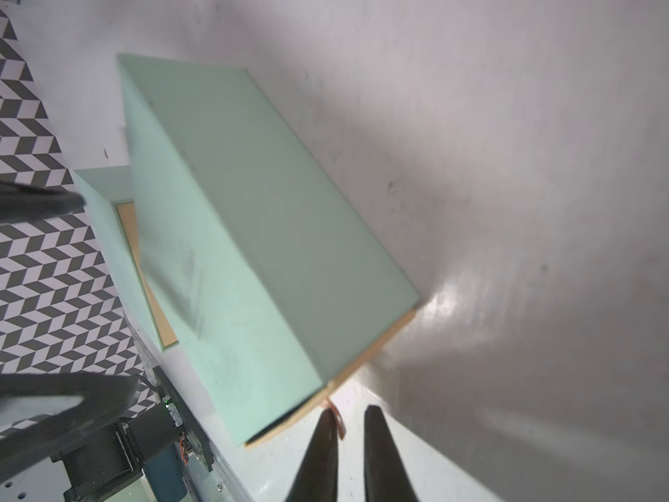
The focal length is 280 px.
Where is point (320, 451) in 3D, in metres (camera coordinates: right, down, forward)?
(-0.004, 0.047, 0.069)

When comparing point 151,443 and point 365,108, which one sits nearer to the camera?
point 365,108

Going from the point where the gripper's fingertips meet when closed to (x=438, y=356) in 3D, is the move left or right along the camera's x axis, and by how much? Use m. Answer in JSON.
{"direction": "right", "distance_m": 0.027}

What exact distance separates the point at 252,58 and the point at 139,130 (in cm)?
3.8

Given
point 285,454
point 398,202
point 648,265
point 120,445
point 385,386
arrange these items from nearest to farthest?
point 648,265
point 398,202
point 385,386
point 285,454
point 120,445

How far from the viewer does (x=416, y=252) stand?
0.069m

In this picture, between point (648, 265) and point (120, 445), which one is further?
point (120, 445)

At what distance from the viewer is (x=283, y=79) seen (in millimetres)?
77

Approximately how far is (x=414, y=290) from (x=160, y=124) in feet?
0.242

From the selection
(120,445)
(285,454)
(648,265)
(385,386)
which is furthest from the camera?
(120,445)

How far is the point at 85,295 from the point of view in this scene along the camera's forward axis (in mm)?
566

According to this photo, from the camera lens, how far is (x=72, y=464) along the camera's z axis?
0.335m

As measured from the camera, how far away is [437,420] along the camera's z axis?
0.081 meters

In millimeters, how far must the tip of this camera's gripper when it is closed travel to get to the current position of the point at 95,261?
690

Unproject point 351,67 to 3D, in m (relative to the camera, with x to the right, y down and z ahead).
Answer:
(0.004, -0.038, 0.064)

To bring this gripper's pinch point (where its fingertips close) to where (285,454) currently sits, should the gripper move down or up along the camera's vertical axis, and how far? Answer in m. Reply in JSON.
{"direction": "down", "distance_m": 0.061}

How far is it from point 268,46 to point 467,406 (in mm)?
104

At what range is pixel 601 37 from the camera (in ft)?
0.137

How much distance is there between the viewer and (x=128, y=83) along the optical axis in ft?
0.235

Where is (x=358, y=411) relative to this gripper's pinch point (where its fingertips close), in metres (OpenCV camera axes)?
(0.008, 0.003, 0.011)

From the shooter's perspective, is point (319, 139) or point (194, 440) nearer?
point (319, 139)

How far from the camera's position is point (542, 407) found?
0.063 meters

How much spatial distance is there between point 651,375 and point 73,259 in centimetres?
75.5

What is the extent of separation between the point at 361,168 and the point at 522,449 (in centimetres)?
7.4

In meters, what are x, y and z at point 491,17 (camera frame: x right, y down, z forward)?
(0.025, -0.035, 0.048)

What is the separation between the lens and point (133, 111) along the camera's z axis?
7.5 centimetres
